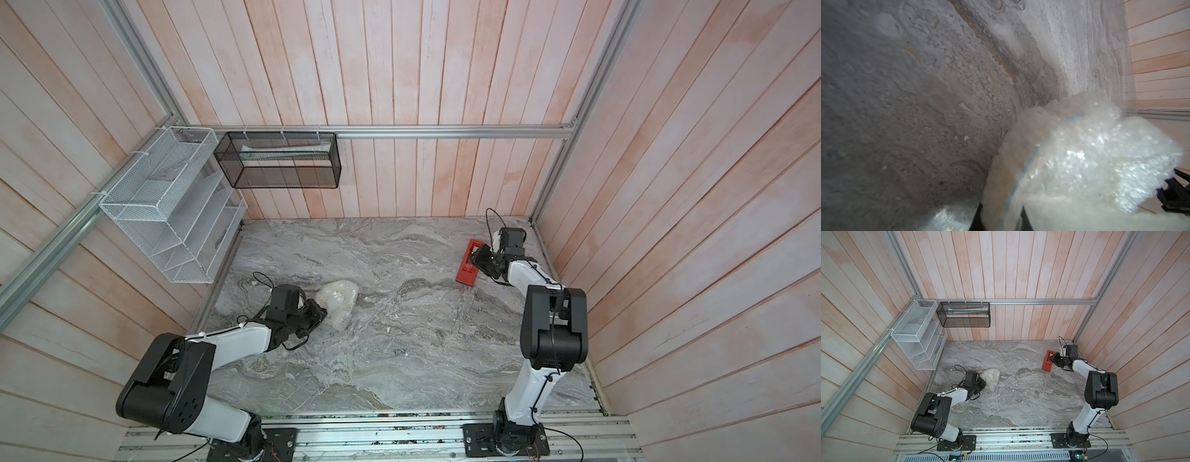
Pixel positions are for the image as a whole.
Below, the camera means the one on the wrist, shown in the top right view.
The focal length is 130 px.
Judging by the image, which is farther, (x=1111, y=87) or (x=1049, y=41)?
(x=1111, y=87)

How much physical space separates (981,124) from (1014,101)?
0.122 feet

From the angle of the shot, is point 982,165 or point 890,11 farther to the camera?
point 982,165

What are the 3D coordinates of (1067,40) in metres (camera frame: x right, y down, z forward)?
(0.084, -0.094, 0.167)

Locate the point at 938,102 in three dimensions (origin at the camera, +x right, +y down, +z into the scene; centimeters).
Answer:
(-4.0, -0.9, 8.1)

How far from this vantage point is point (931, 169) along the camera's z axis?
0.08 m

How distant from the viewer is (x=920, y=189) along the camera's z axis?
0.08 m

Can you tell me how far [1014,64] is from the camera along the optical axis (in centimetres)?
11.5

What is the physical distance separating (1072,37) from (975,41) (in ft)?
0.48

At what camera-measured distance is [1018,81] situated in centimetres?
12.1

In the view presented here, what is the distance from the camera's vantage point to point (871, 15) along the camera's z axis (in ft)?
0.20

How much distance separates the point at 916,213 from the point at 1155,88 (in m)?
0.79

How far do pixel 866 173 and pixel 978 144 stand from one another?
61 mm

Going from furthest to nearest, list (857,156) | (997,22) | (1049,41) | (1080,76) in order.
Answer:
(1080,76), (1049,41), (997,22), (857,156)

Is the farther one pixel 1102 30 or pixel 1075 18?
pixel 1102 30

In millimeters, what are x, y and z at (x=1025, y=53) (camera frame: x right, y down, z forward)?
(22, -57, 123)

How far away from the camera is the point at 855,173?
0.06 m

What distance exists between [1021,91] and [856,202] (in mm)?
125

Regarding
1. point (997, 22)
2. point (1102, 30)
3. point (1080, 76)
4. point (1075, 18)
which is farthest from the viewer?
point (1102, 30)

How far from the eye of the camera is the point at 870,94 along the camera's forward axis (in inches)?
2.45

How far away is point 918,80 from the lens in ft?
0.24

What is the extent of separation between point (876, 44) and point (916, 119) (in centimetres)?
3.8

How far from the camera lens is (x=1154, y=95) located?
1.741ft
